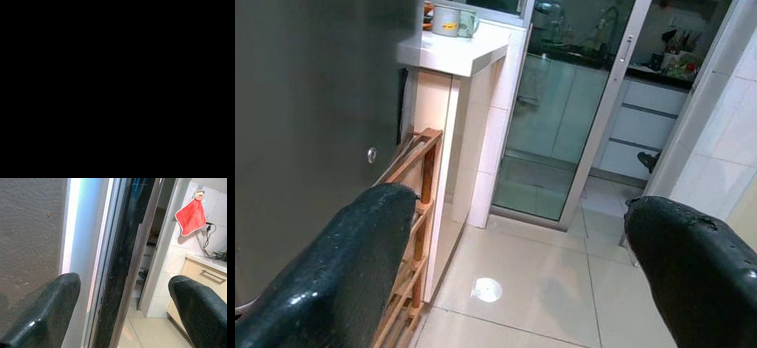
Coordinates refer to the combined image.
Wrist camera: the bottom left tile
The red cloth at column 191, row 216 closer than 500 mm to the lens? Write 1 for yes and 0 for no. -> 0
The spot at pixel column 105, row 248 closer than 200 mm to the lens? Write 1 for yes and 0 for no. -> 1
The spot at pixel column 105, row 323 closer than 200 mm to the lens? Write 1 for yes and 0 for no. -> 1
The spot at pixel column 119, row 211 closer than 190 mm to the lens? Write 1 for yes and 0 for no. -> 1
The spot at pixel column 12, row 320 closer than 200 mm to the lens? Write 1 for yes and 0 for no. -> 1
The spot at pixel column 124, row 205 closer than 40 mm to the lens? Write 1 for yes and 0 for no. -> 0
If I'm looking through this camera, how far away is the spot at pixel column 106, row 196 in millimeters? -> 95 mm
Estimate the camera's range to the spot at pixel column 96, row 203. In millimeters, please. -> 100 mm
